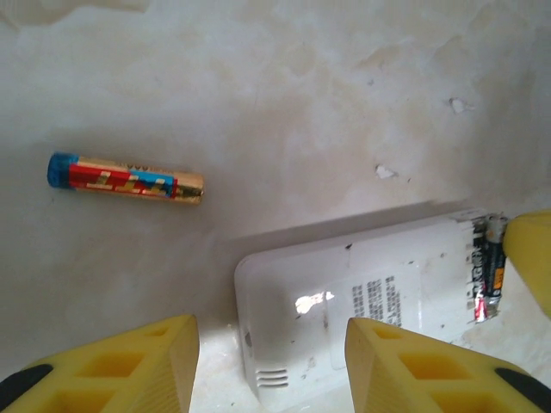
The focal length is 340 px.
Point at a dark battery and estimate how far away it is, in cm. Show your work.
Pixel: (496, 225)
Endpoints: (493, 305), (497, 214)
Size in the image = sqrt((497 - 493)^2 + (305 - 214)^2) = 91 px
Physical size: about 4.0 cm
Distance from the camera = focal length * physical size / size in the image = 340 * 4.0 / 91 = 14.9 cm
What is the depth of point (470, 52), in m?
0.154
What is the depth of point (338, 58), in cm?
12.9
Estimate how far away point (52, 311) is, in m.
0.100
